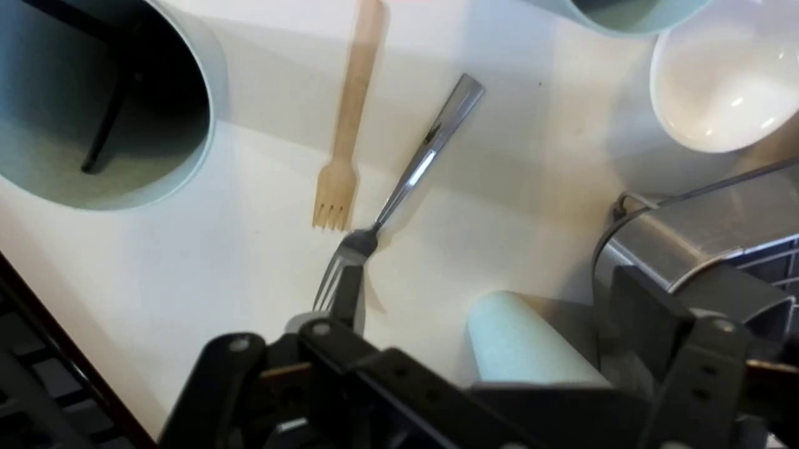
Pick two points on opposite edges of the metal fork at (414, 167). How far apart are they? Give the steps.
Physical span ≈ 21.3 cm
Edge pixels: (312, 309), (477, 81)
Apparent span = √((477 − 312)² + (309 − 81)²) = 281 px
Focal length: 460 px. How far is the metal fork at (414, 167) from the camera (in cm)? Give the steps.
Depth = focal length × physical span ÷ apparent span = 460 × 21.3 ÷ 281 = 34.9 cm
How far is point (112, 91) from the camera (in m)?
0.24
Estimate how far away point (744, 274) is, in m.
0.26
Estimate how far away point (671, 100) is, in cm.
33.2
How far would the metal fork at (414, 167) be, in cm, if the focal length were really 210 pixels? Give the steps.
Depth = focal length × physical span ÷ apparent span = 210 × 21.3 ÷ 281 = 15.9 cm
